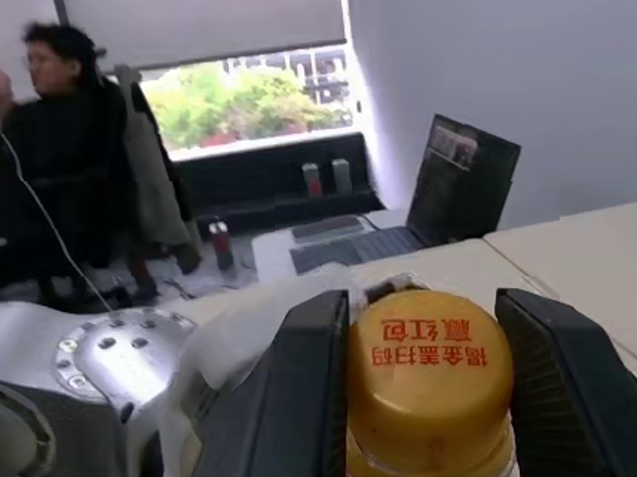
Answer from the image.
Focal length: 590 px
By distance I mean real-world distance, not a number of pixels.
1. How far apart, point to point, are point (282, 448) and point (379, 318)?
Approximately 33 mm.
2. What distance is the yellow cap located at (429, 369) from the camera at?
Approximately 82 mm.
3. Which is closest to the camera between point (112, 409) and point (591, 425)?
Point (591, 425).
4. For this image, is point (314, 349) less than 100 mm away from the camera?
Yep.
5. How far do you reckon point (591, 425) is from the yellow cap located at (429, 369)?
Approximately 25 mm.
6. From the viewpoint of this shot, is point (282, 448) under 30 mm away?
Nope.
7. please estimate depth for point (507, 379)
Approximately 81 mm.
